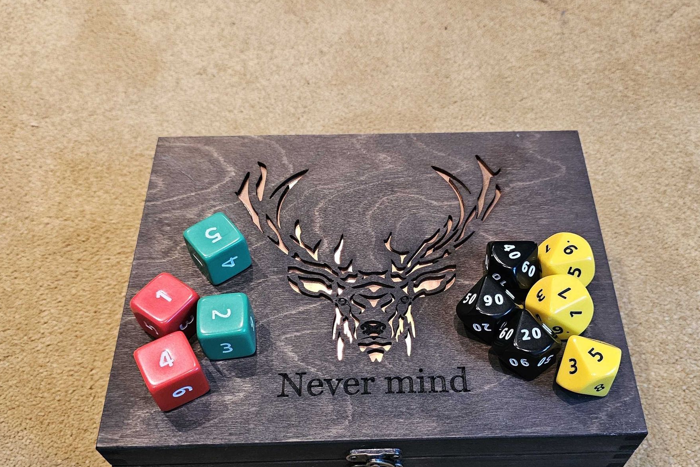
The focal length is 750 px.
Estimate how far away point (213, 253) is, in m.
0.328
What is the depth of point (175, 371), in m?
0.299
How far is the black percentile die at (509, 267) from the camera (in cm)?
32.9
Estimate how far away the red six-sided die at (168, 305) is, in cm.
31.5
